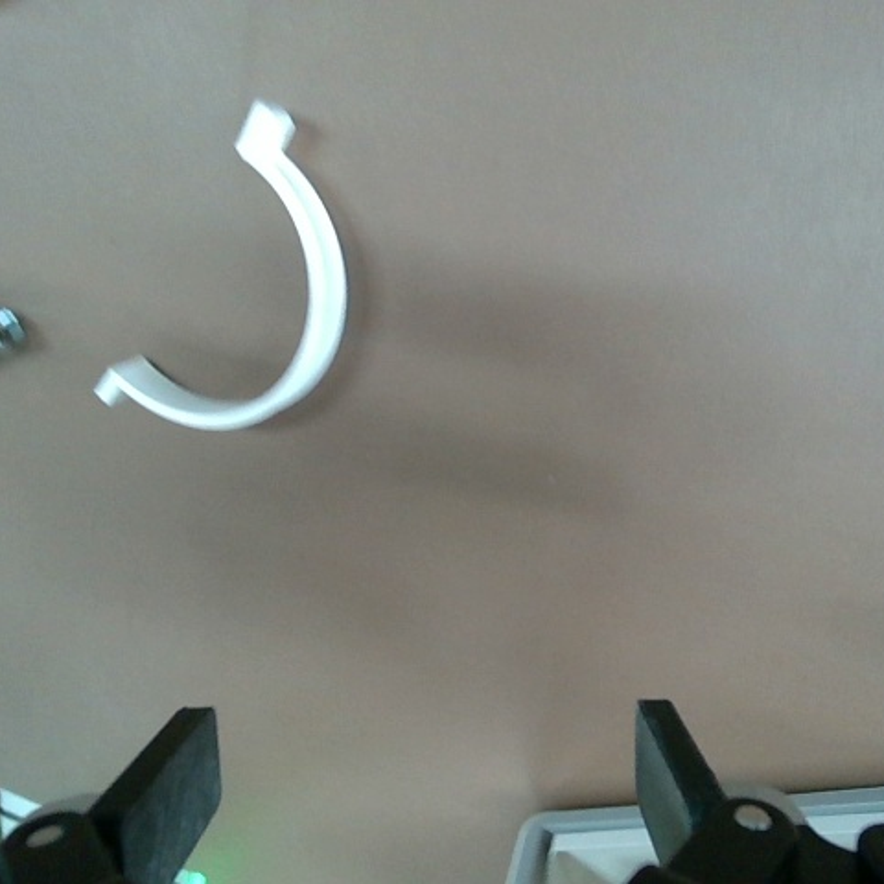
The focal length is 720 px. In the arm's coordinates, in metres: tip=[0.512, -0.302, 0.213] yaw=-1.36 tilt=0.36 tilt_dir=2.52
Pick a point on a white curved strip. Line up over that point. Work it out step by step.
White curved strip: pixel (267, 133)
Where the gripper would land: (570, 437)
Gap right in the image ≈ -0.151 m
Gap up in the image ≈ 0.149 m
Image right, in the arm's axes = (cos(yaw), sin(yaw)) = (cos(-1.36), sin(-1.36)) = (0.209, -0.978)
Image up, in the arm's axes = (-sin(yaw), cos(yaw)) = (0.978, 0.209)
Move = gap right × image right + gap up × image up = -0.151 × (0.209, -0.978) + 0.149 × (0.978, 0.209) = (0.114, 0.179) m
Goal = tip + move = (0.512, -0.302) + (0.114, 0.179) = (0.626, -0.123) m
Distance to move = √(0.114² + 0.179²) = 0.212 m
Lined up before moving (within 0.02 m)? 0.212 ≥ 0.02, so no
